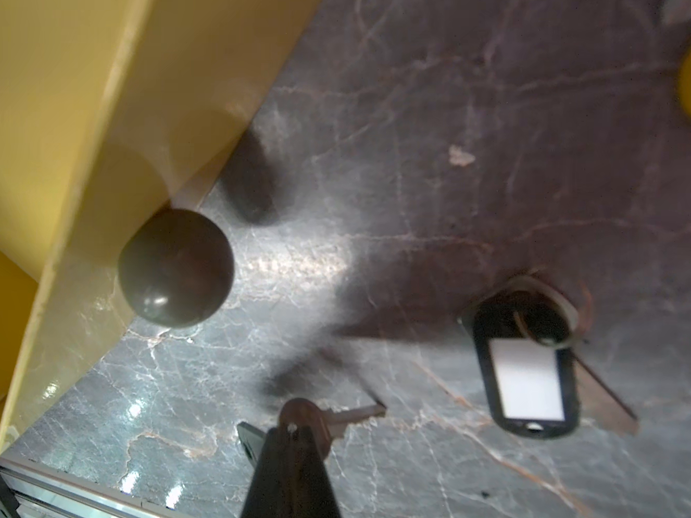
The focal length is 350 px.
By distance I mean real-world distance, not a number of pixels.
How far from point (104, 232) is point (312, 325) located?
0.243 feet

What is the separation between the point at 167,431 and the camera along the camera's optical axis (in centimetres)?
17.2

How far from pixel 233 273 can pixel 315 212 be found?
1.19 inches

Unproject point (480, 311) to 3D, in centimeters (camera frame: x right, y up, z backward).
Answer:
(3.6, -1.3, -10.4)

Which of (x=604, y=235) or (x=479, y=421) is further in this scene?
(x=479, y=421)

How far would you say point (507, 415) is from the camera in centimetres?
11.7

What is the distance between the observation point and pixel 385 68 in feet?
0.276

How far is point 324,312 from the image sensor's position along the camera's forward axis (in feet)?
0.386

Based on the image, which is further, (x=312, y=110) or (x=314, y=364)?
(x=314, y=364)

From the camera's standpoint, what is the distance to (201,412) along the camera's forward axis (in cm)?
15.8

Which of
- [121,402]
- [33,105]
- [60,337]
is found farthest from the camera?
[121,402]

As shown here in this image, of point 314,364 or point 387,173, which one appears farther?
point 314,364

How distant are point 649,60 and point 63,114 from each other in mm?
155

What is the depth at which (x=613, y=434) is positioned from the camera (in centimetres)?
11.3

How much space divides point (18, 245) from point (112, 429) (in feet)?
0.368

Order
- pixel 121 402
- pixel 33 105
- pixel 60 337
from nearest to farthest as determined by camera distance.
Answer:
pixel 60 337 → pixel 33 105 → pixel 121 402

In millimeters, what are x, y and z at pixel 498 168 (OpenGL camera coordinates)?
(35, 20, -89)

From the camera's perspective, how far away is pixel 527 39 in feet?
0.255

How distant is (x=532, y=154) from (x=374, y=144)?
0.035m

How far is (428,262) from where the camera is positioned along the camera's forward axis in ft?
0.337

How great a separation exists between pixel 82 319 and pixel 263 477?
6.0cm

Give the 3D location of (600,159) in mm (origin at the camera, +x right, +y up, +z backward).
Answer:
(53, 20, -85)

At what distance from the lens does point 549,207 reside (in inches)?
3.58
